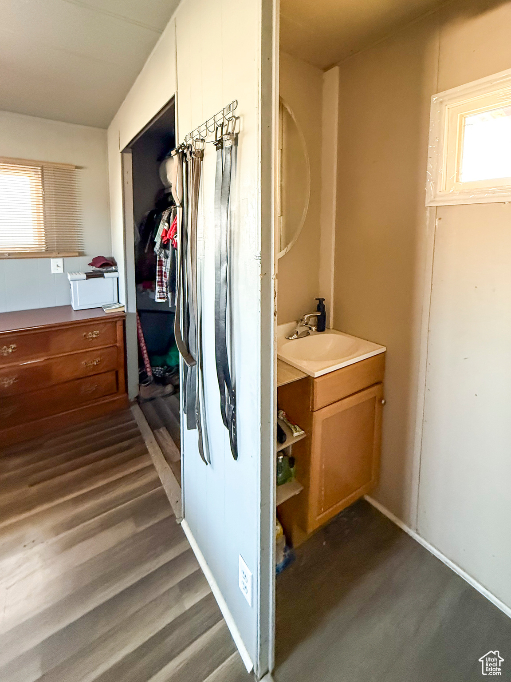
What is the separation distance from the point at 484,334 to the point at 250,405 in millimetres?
962

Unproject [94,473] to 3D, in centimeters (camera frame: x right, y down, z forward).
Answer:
(-99, 82, 226)

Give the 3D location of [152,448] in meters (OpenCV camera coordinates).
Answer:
(-0.71, 0.74, 2.52)

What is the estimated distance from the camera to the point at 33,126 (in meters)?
2.67

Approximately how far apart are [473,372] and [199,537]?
1388mm

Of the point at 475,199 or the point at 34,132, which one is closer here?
the point at 475,199

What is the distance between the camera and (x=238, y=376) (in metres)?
1.19

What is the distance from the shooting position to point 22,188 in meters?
2.71

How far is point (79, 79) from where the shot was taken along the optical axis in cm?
202

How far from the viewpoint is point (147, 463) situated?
2.36 m

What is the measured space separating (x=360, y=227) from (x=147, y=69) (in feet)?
4.37

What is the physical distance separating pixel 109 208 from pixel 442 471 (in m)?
3.03

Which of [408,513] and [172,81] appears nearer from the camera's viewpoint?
[172,81]

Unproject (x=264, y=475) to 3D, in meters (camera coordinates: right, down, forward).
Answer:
(0.03, 0.41, 1.13)

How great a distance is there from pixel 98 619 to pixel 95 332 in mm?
1843

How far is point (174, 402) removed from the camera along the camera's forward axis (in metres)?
3.16

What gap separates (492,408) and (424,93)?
128 centimetres

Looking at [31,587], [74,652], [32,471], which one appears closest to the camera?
[74,652]

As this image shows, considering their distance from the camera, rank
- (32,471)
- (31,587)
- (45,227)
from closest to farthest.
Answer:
1. (31,587)
2. (32,471)
3. (45,227)

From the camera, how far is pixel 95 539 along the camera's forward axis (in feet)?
5.89

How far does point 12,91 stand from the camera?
2195 millimetres

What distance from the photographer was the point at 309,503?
1.62 m
